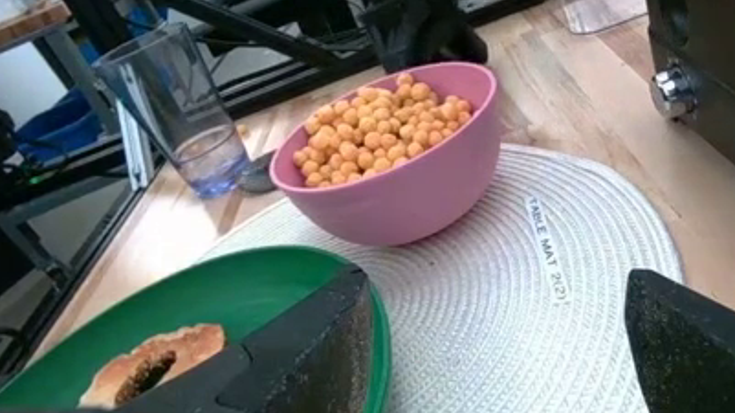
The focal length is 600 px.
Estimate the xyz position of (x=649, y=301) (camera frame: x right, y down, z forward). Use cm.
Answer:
(4.4, 1.5, 8.8)

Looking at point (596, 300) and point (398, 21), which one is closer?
point (596, 300)

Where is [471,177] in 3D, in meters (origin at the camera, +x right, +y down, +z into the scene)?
(0.062, -0.017, 0.345)

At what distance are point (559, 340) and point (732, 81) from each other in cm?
15.1

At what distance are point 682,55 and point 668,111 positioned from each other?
0.113 ft

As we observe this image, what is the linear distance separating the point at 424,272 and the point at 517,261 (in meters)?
0.06

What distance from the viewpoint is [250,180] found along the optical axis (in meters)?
0.60

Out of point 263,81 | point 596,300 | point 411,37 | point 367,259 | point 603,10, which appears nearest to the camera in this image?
point 596,300

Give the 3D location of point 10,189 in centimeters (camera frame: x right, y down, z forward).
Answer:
(-49.2, -2.4, 89.0)

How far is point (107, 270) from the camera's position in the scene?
0.56 metres

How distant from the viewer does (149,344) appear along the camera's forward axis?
1.228 ft

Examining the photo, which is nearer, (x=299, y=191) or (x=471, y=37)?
(x=299, y=191)

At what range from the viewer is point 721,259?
265mm

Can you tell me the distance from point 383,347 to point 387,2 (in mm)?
329

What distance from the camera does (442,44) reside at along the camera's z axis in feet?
1.74

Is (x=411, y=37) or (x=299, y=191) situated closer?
(x=299, y=191)

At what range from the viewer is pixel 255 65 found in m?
0.92

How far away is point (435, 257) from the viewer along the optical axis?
1.194ft

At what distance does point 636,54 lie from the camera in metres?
0.48

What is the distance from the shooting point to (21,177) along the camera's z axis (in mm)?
895

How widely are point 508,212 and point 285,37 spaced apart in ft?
1.60

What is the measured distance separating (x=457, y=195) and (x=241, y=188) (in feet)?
1.00

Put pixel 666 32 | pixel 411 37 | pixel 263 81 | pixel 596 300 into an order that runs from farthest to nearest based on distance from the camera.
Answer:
pixel 263 81
pixel 411 37
pixel 666 32
pixel 596 300
